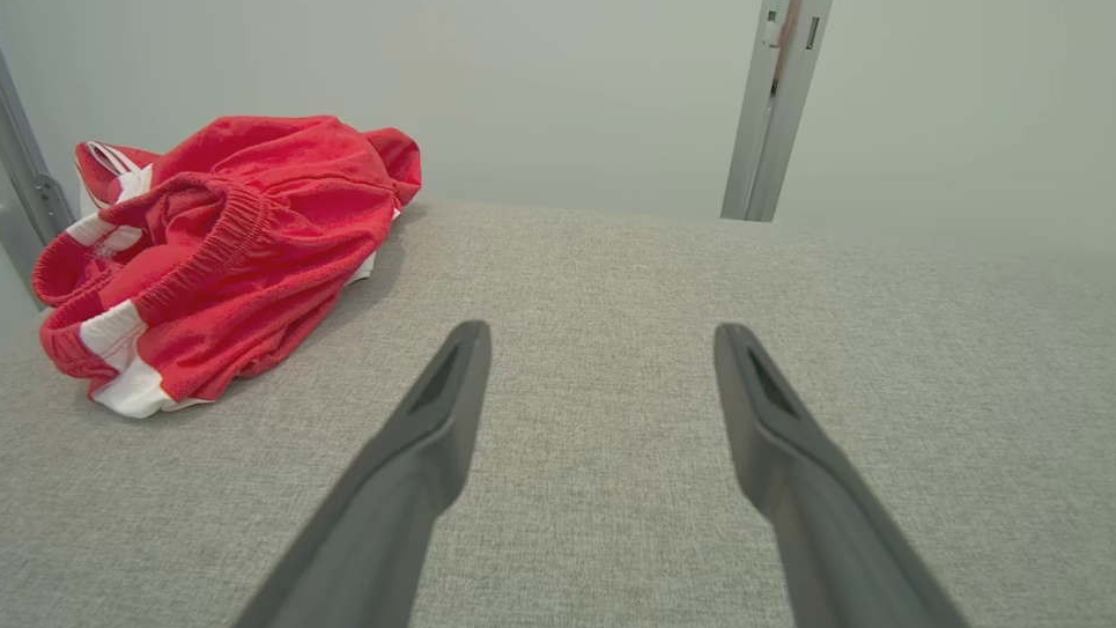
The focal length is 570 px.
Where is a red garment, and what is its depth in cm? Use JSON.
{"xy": [192, 280], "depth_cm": 24.5}
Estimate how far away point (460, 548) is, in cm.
20.4
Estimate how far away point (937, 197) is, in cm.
75.5
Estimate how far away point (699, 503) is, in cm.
22.3
